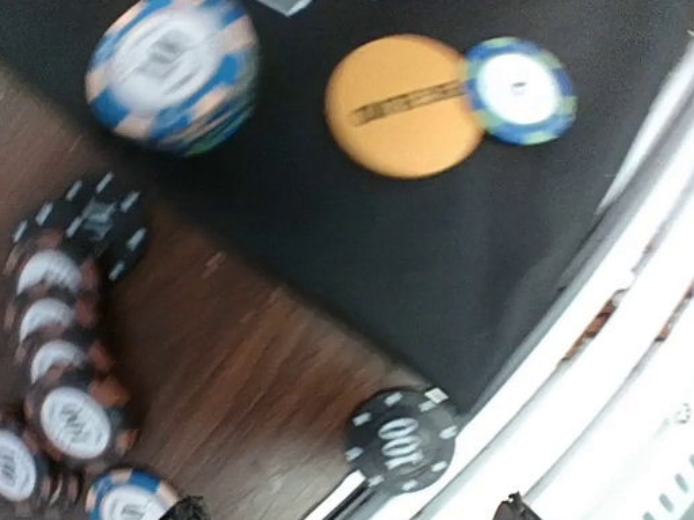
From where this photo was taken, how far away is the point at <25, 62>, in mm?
128 millimeters.

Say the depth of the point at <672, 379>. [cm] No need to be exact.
15 centimeters.

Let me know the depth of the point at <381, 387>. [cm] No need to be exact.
14 centimeters.

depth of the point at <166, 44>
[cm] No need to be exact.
10 centimeters.

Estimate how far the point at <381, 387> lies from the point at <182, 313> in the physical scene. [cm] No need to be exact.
7 centimeters.

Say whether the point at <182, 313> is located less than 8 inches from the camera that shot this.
Yes.

